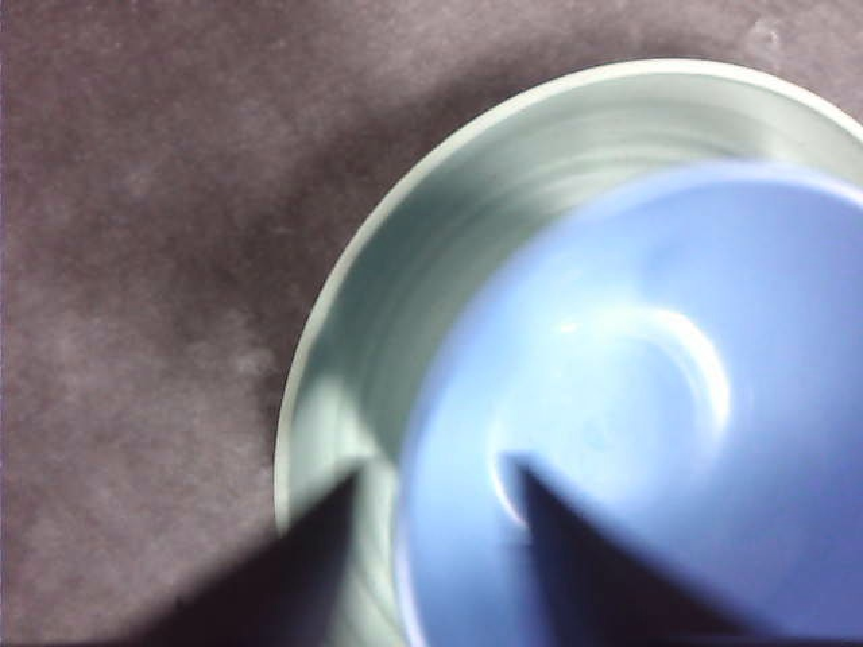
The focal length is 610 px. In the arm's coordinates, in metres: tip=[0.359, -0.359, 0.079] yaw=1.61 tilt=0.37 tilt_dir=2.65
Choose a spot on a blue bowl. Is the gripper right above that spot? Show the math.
Blue bowl: pixel (664, 349)
Spot straight below the gripper: (428, 445)
Gap right in the picture: about 0.069 m
Gap up in the picture: about 0.020 m
Picture right, in the arm's axes = (cos(yaw), sin(yaw)) = (cos(1.61), sin(1.61)) = (-0.039, 0.999)
Picture up, in the arm's axes = (-sin(yaw), cos(yaw)) = (-0.999, -0.039)
Move = gap right * picture right + gap up * picture up = 0.069 * (-0.039, 0.999) + 0.020 * (-0.999, -0.039) = (-0.023, 0.068) m
New position = tip + move = (0.359, -0.359) + (-0.023, 0.068) = (0.336, -0.291) m
Length of the move = sqrt((-0.023)^2 + 0.068^2) = 0.072 m
Lined up (within 0.02 m)? 0.072 >= 0.02, so no
